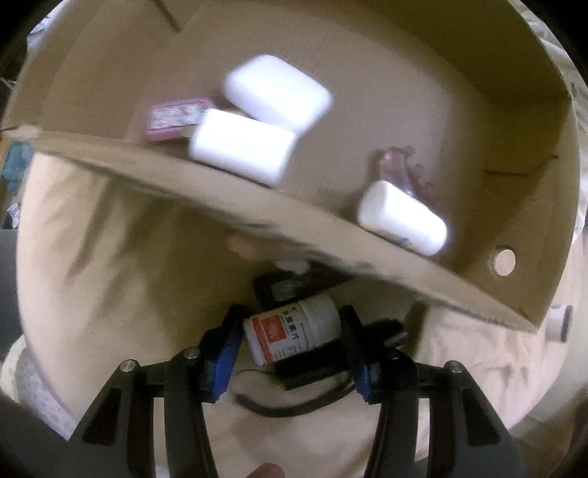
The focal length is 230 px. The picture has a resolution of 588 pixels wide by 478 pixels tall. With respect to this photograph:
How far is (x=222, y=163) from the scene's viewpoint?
84 millimetres

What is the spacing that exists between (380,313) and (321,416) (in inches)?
3.36

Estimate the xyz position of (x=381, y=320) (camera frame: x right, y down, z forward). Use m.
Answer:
(0.059, 0.045, 0.134)

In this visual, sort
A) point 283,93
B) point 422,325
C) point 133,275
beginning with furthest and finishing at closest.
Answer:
point 422,325 → point 133,275 → point 283,93

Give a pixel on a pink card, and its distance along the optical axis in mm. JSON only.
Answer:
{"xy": [176, 118], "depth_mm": 100}

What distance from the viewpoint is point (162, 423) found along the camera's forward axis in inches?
4.27

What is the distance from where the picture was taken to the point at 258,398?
12.2cm

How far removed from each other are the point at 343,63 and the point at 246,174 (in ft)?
0.357

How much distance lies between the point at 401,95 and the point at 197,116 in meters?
0.133

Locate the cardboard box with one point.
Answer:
[154, 166]

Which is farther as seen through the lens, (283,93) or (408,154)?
(408,154)

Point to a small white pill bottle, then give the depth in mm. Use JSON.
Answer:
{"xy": [294, 333], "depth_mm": 100}

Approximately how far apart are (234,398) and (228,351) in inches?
2.55

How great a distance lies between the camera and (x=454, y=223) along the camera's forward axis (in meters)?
0.139

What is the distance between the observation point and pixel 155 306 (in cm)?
11.3

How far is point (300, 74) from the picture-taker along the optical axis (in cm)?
9.4

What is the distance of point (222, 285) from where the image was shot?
12.0 centimetres

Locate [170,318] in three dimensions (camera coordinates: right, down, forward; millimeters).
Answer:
(-71, 40, 115)

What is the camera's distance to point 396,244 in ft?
0.314

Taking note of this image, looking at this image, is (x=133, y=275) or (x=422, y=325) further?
(x=422, y=325)

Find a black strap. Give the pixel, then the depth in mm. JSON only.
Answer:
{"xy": [294, 408], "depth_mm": 125}
